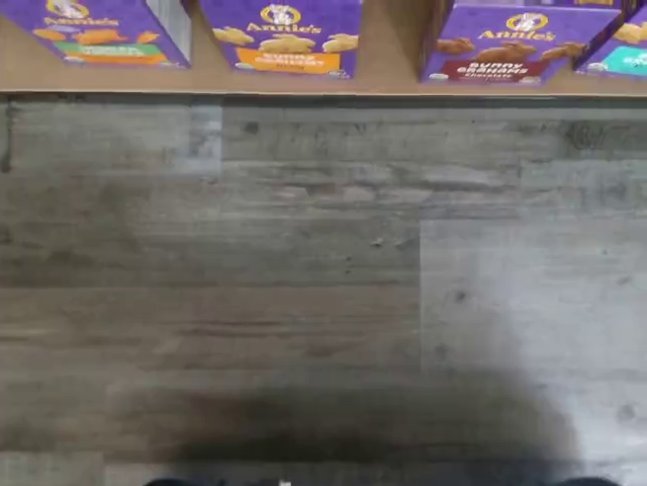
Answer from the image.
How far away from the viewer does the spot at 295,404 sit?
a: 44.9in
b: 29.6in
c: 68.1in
b
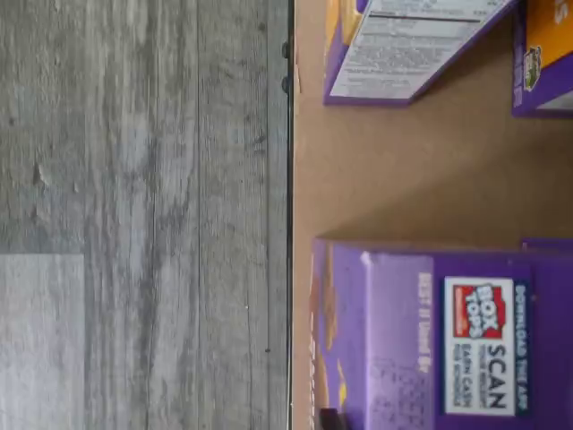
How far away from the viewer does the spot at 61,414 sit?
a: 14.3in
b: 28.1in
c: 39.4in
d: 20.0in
a
